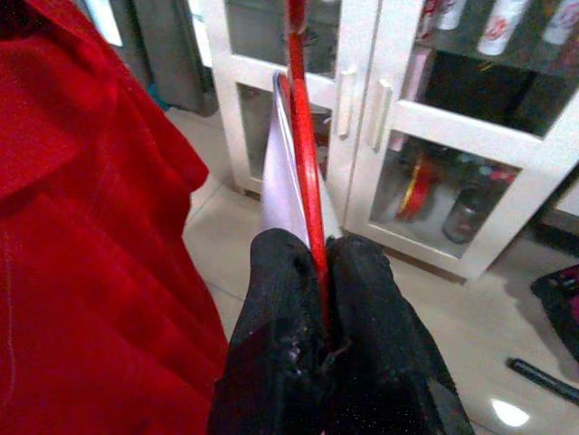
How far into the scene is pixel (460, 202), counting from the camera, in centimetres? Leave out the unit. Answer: 84.1
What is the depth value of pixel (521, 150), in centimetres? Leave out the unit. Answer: 59.6
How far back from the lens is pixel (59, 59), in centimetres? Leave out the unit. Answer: 16.9
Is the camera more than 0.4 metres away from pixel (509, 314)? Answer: Yes.
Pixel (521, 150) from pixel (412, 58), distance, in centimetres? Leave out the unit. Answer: 23.5
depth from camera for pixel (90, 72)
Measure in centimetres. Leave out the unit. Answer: 18.4
